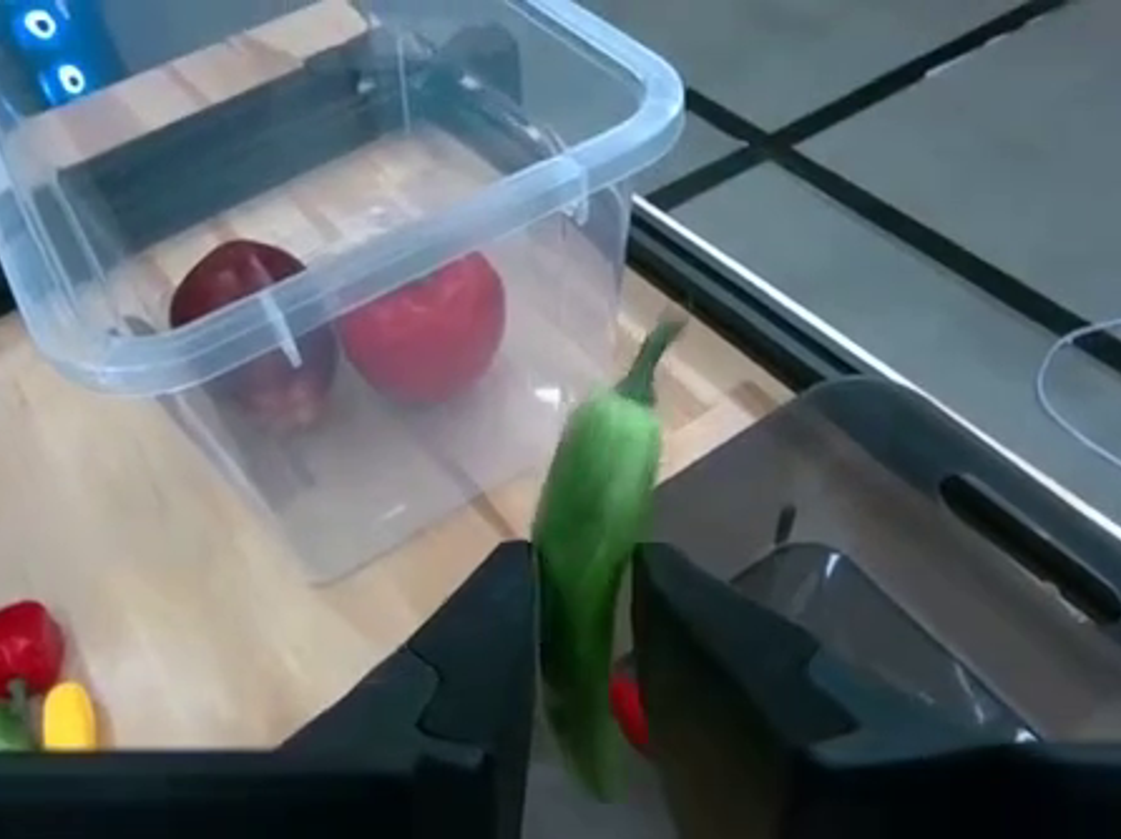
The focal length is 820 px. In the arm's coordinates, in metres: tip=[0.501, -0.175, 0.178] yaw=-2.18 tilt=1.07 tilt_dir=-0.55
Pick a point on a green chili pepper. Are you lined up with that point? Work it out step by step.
Green chili pepper: at (599, 543)
Where the gripper would land if lowered straight down: (602, 585)
Offset right in the picture ~ 0.000 m
Offset up in the picture ~ 0.004 m
Picture right, in the arm's axes = (cos(yaw), sin(yaw)) = (cos(-2.18), sin(-2.18)) = (-0.572, -0.820)
Picture up, in the arm's axes = (-sin(yaw), cos(yaw)) = (0.820, -0.572)
Move = offset right * picture right + offset up * picture up = 0.000 * (-0.572, -0.820) + 0.004 * (0.820, -0.572) = (0.003, -0.002) m
Goal = tip + move = (0.501, -0.175) + (0.003, -0.002) = (0.504, -0.177) m
Length of the move = sqrt(0.003**2 + (-0.002)**2) = 0.004 m
Lined up (within 0.02 m)? 0.004 < 0.02, so yes
